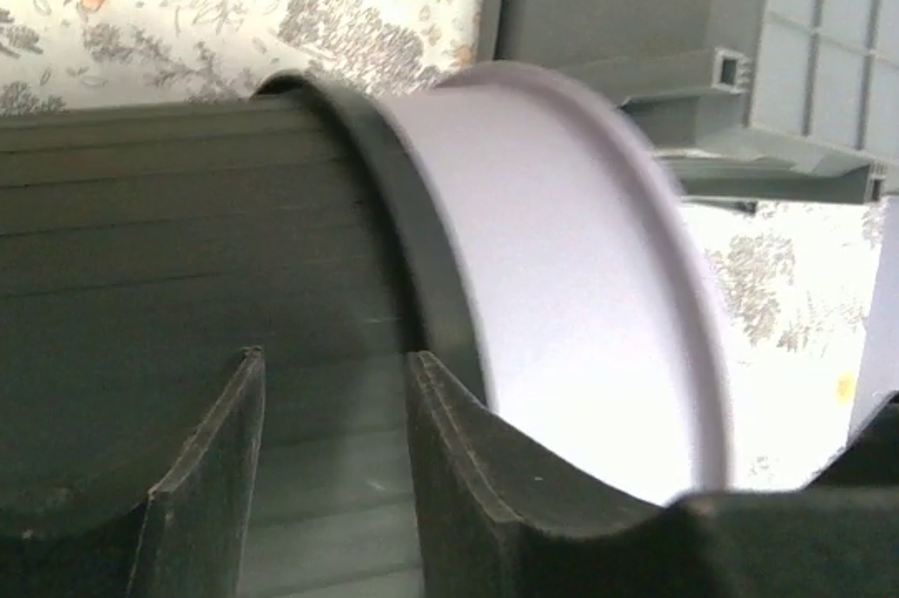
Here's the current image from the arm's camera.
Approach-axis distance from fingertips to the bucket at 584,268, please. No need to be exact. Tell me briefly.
The along-axis distance from the fingertips to the bucket at 584,268 works out to 4 centimetres.

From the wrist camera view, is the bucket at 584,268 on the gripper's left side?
no

